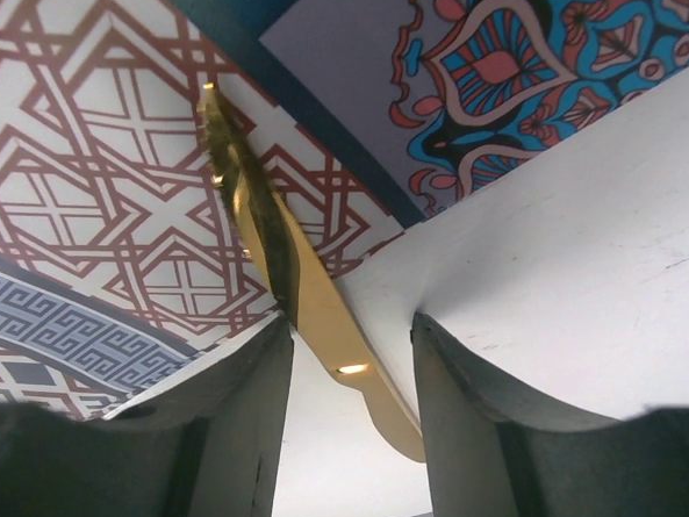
How far apart are pixel (443, 101) and pixel (100, 359) in real space, point to point?
14.3 cm

Estimate, in the real 3D scene, the distance from pixel (672, 206) to pixel (133, 129).
12.9 cm

What's the distance to pixel (308, 402) from the camera position?
19.2 cm

